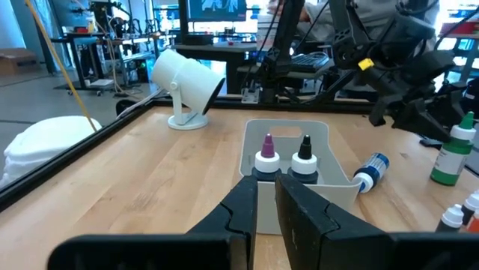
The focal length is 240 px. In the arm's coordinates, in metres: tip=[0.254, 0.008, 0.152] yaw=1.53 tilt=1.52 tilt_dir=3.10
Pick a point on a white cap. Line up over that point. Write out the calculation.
White cap: pixel (453, 214)
Where the gripper would land: below the image
Offset right in the image ≈ 0.237 m
Offset up in the image ≈ 0.129 m
Image right, in the arm's axes = (cos(yaw), sin(yaw)) = (cos(1.53), sin(1.53)) = (0.041, 0.999)
Image up, in the arm's axes = (-sin(yaw), cos(yaw)) = (-0.999, 0.041)
Move = offset right × image right + offset up × image up = 0.237 × (0.041, 0.999) + 0.129 × (-0.999, 0.041) = (-0.119, 0.242) m
Target = tip + move = (0.254, 0.008) + (-0.119, 0.242) = (0.135, 0.250) m
Length of the move = √((-0.119)² + 0.242²) = 0.270 m
Already lined up (within 0.02 m)? 0.270 ≥ 0.02, so no
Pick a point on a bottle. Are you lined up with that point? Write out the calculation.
Bottle: pixel (301, 171)
Where the gripper would land: below the image
Offset right in the image ≈ 0.058 m
Offset up in the image ≈ 0.139 m
Image right, in the arm's axes = (cos(yaw), sin(yaw)) = (cos(1.53), sin(1.53)) = (0.041, 0.999)
Image up, in the arm's axes = (-sin(yaw), cos(yaw)) = (-0.999, 0.041)
Move = offset right × image right + offset up × image up = 0.058 × (0.041, 0.999) + 0.139 × (-0.999, 0.041) = (-0.136, 0.064) m
Target = tip + move = (0.254, 0.008) + (-0.136, 0.064) = (0.118, 0.072) m
Length of the move = √((-0.136)² + 0.064²) = 0.150 m
Lined up (within 0.02 m)? 0.150 ≥ 0.02, so no
